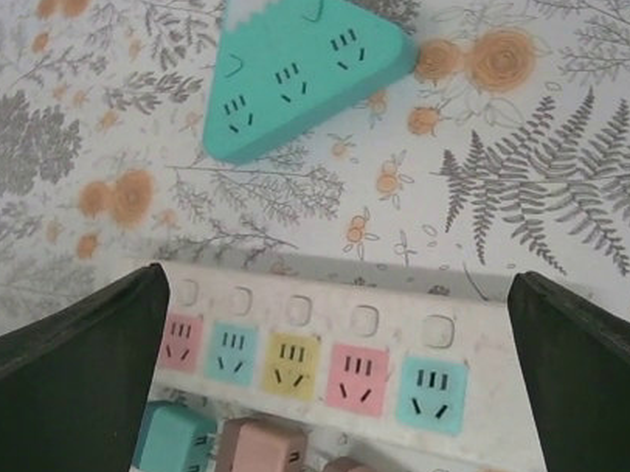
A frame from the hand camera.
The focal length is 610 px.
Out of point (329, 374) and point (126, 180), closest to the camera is point (329, 374).
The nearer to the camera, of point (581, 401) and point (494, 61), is point (581, 401).
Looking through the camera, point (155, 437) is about 0.392 m away.
